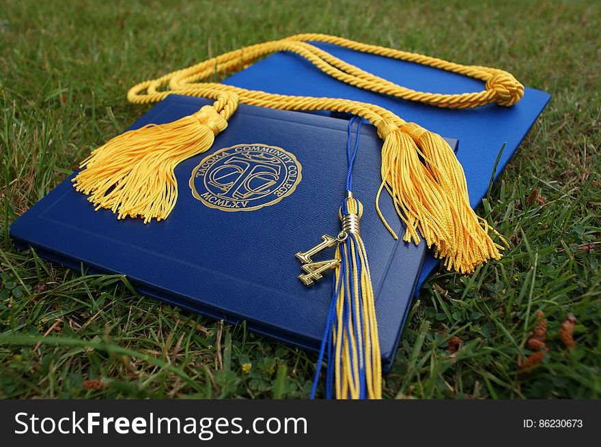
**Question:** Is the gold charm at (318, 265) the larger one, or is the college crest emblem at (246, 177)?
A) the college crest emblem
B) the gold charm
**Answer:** A) the college crest emblem

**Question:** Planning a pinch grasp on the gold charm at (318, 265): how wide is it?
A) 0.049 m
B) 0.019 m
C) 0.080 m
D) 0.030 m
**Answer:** B) 0.019 m

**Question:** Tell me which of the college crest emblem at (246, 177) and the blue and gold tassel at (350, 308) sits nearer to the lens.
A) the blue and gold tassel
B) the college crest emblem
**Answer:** A) the blue and gold tassel

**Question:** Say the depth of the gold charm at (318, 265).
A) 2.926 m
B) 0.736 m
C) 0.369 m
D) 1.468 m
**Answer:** C) 0.369 m

